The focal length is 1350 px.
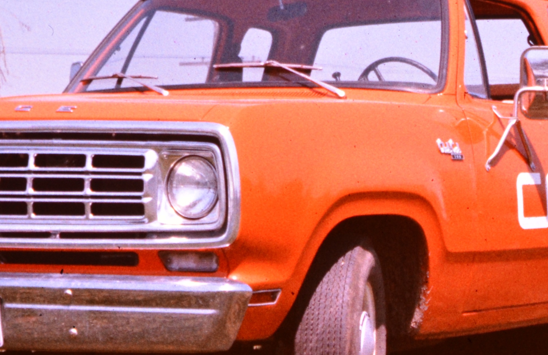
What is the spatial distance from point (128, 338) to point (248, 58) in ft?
6.55

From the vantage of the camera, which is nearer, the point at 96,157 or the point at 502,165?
the point at 96,157

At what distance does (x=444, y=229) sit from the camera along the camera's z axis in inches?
202

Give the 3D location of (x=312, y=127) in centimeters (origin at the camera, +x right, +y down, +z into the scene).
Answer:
(13, -17, 455)

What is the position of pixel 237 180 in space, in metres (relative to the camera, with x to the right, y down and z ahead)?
(-0.11, 0.01, 4.20)

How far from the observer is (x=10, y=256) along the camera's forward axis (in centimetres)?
446

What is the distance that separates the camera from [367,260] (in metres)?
4.80

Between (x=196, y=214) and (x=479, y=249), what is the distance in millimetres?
1515

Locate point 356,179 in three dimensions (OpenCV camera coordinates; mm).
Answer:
(284, 6, 4640)

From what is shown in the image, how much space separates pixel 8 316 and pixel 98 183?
1.68ft

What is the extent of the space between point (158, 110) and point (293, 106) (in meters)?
0.47

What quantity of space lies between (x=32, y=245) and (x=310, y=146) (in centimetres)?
96

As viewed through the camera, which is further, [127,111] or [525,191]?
[525,191]

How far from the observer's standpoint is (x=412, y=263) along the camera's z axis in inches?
205

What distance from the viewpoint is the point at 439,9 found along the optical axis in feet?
18.9

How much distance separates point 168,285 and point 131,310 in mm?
143

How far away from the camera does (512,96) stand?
19.7 ft

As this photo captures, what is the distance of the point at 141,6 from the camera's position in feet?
21.1

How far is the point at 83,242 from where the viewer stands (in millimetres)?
4307

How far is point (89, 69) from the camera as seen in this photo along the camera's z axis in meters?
6.13

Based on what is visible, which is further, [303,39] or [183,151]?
[303,39]
